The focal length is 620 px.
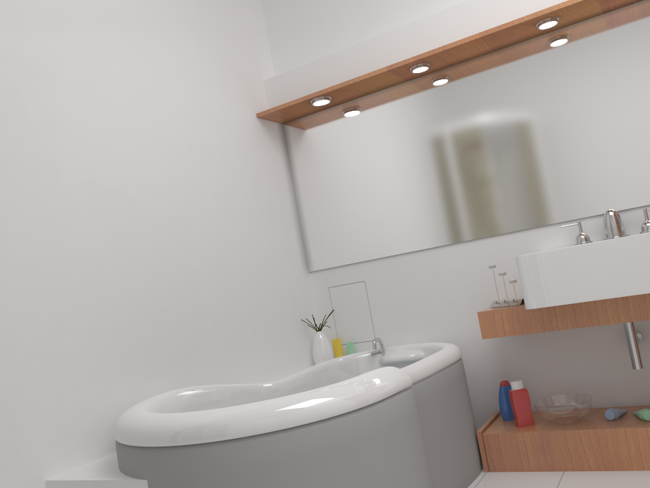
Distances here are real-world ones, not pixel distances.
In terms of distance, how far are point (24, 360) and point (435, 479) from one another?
1.55 meters

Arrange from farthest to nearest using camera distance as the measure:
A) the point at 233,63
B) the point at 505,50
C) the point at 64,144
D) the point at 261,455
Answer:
the point at 233,63 → the point at 505,50 → the point at 64,144 → the point at 261,455

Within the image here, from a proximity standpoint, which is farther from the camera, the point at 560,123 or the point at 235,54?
the point at 235,54

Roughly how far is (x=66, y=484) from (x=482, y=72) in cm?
253

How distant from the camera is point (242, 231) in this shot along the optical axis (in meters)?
3.13

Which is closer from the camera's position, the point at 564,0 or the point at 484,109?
the point at 564,0

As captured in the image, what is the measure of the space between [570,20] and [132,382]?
2.44 m

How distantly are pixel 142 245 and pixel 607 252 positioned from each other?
5.94 feet

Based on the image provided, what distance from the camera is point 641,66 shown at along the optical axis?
2.75 meters

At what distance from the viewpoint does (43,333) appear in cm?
206

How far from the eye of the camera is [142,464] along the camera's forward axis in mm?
1761

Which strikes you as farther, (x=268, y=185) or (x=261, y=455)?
(x=268, y=185)

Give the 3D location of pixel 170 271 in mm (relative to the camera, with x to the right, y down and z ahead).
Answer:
(-657, 116, 2630)

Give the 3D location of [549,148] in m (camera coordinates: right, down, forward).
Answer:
(1.06, -0.45, 2.95)

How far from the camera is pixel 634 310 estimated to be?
2473 millimetres

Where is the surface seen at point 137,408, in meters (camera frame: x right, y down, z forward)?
(-0.62, 0.54, 2.04)

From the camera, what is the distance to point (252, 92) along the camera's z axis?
3.46 metres

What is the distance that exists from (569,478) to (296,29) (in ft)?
8.90

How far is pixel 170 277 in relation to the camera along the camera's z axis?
2.62m

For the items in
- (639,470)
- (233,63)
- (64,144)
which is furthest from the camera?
(233,63)

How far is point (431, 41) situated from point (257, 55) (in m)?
1.04

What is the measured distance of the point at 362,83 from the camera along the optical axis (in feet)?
10.5

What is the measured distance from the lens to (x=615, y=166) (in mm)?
2813
